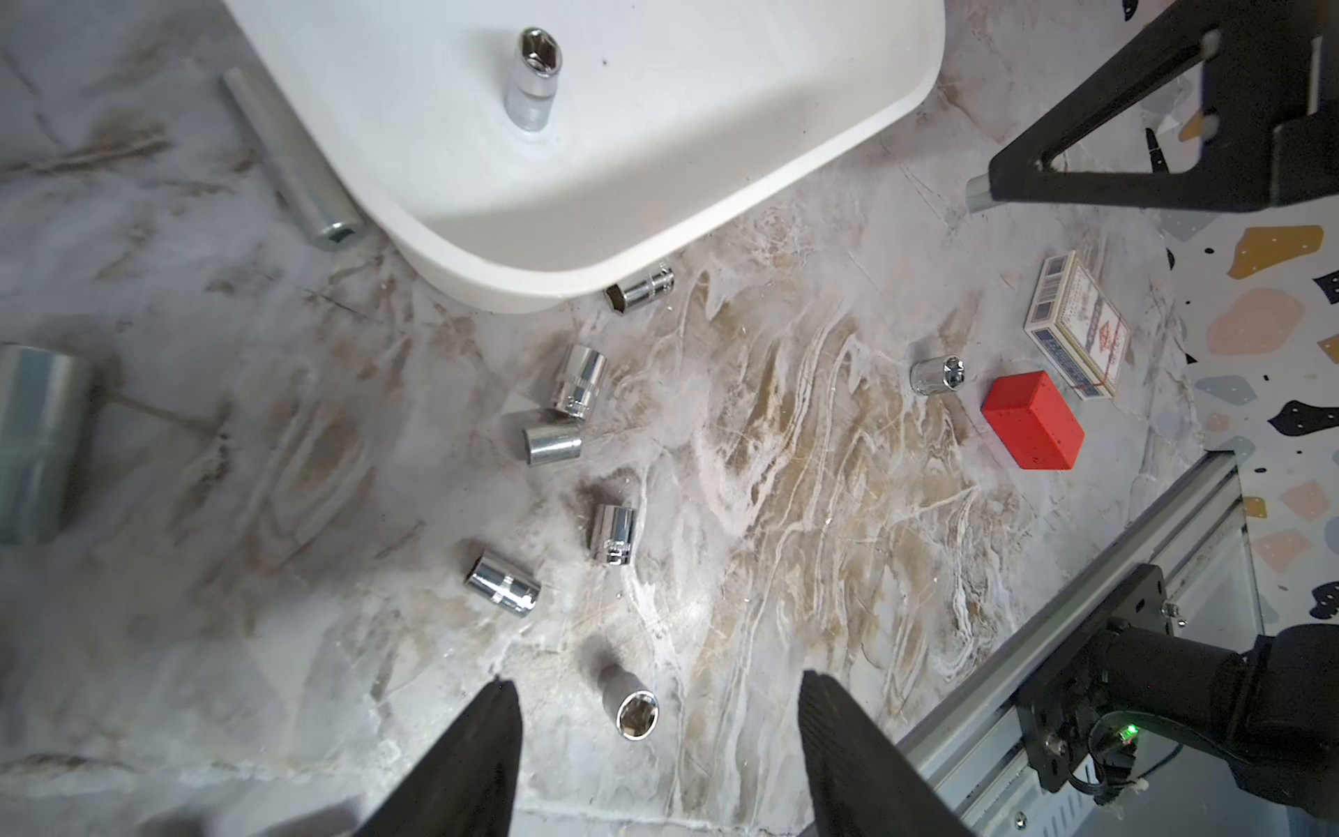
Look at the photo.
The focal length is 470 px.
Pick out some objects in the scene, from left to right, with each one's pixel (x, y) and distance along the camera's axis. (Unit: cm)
1. silver metal socket: [320, 205], 14.6 cm
2. silver metal socket: [508, 586], 16.5 cm
3. silver metal socket: [529, 96], 16.8 cm
4. silver metal socket: [561, 441], 17.4 cm
5. silver metal socket: [579, 378], 17.6 cm
6. silver metal socket: [611, 542], 18.0 cm
7. silver metal socket: [632, 708], 16.9 cm
8. silver metal socket: [635, 291], 18.8 cm
9. white plastic tray: [671, 119], 21.1 cm
10. silver metal socket: [939, 375], 26.3 cm
11. red block: [1031, 416], 28.5 cm

